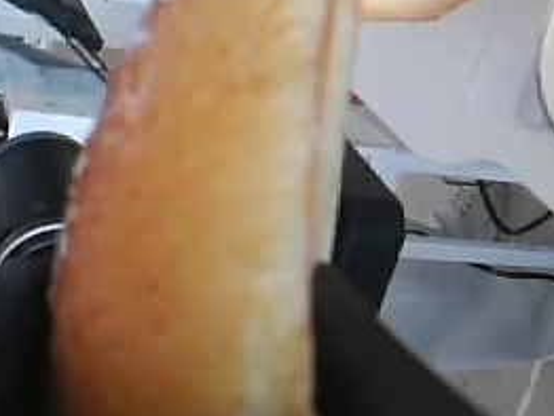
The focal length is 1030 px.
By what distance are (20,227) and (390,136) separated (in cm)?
18.5

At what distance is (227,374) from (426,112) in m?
0.349

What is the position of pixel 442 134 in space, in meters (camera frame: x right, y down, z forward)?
(0.065, -0.029, 0.413)

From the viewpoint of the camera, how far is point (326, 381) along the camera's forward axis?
0.101m

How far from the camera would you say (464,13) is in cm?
40.0

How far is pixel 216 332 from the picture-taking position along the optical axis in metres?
0.085

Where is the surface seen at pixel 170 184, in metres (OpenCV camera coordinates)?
(-0.009, -0.002, 0.086)

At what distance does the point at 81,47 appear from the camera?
3.801 ft

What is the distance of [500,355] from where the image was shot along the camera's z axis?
5.124 ft

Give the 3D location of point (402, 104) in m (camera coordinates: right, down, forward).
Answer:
(0.053, -0.044, 0.442)

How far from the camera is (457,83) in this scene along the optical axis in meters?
0.403

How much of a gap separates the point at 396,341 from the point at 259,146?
0.026 m

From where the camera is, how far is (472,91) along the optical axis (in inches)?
15.52

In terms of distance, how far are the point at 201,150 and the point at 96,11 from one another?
1.213m

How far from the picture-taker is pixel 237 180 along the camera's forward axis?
8.5 cm

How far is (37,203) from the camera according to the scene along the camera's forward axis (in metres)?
0.441
